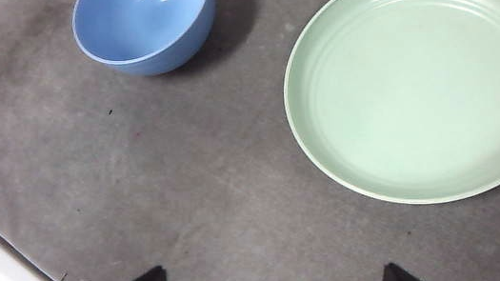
Input: Advancing 23 in: do the gripper fingertips stop short of the green plate @ column 429, row 82? Write 1 for yes and 0 for no.
Output: 0
Input: Compared with the green plate @ column 429, row 82, is the blue bowl @ column 143, row 19 further right or left in the photo?
Output: Left
Input: Which vertical direction in the frame gets the blue bowl @ column 143, row 19 over to the green plate @ column 429, row 82?
Output: Down
